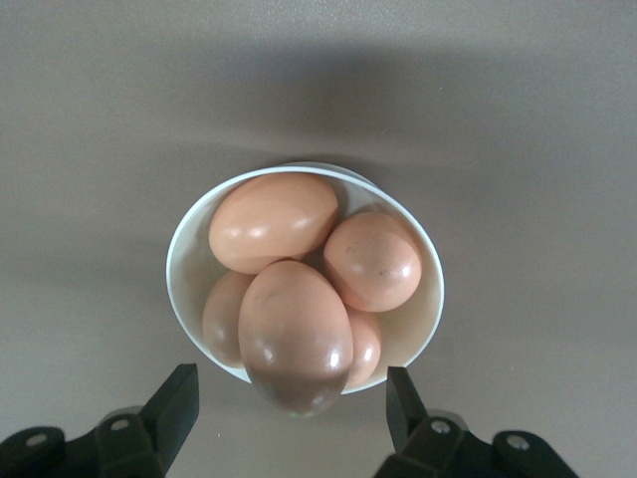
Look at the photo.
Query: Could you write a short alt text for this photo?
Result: Brown eggs piled in a white bowl on a grey surface, seen from above with a robot gripper in view.
Query: How much distance separates the camera from the spot at pixel (60,385), in mm?
Result: 276
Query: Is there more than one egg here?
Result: Yes, there are several.
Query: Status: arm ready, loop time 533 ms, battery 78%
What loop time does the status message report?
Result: 533 ms
Query: Next: the spot at pixel (229,228) or the spot at pixel (72,167), which is closer to the camera?
Result: spot at pixel (229,228)
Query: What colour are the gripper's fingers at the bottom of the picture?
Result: The gripper's fingers are black.
Query: The spot located at (294,334) is how far from the camera, in mm?
Result: 142
